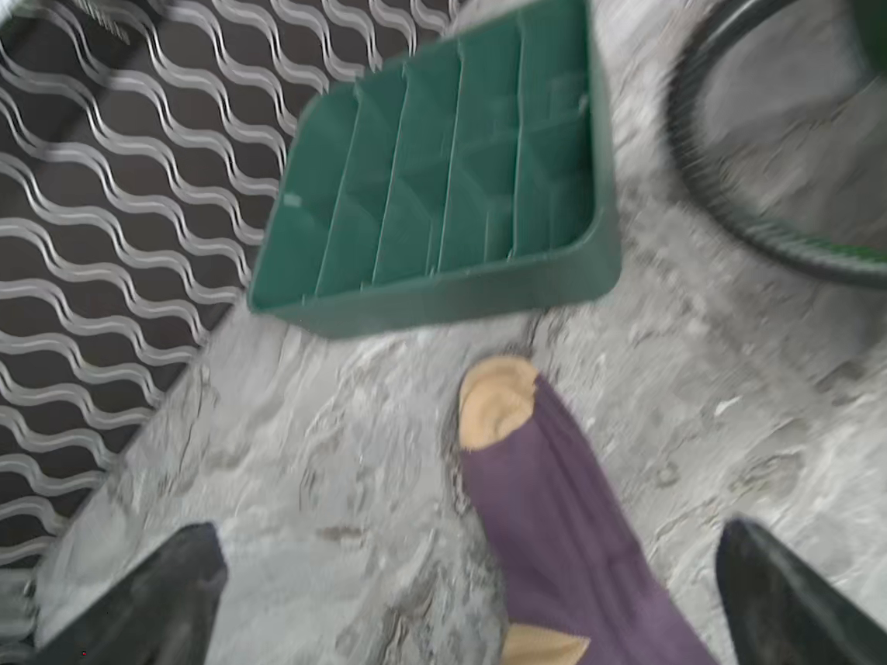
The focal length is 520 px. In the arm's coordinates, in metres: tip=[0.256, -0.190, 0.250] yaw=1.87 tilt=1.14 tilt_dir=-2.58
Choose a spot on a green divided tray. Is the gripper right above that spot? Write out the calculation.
Green divided tray: pixel (387, 256)
Going straight down, the gripper lands at: (699, 617)
Error right in the picture ≈ -0.167 m
Error up in the picture ≈ 0.226 m
Picture right, in the arm's axes = (cos(yaw), sin(yaw)) = (cos(1.87), sin(1.87)) = (-0.295, 0.956)
Picture up, in the arm's axes = (-sin(yaw), cos(yaw)) = (-0.956, -0.295)
Move = error right × picture right + error up × picture up = -0.167 × (-0.295, 0.956) + 0.226 × (-0.956, -0.295) = (-0.167, -0.226) m
New position = tip + move = (0.256, -0.190) + (-0.167, -0.226) = (0.089, -0.416) m
Distance to move = √((-0.167)² + (-0.226)²) = 0.281 m
Lined up (within 0.02 m)? 0.281 ≥ 0.02, so no
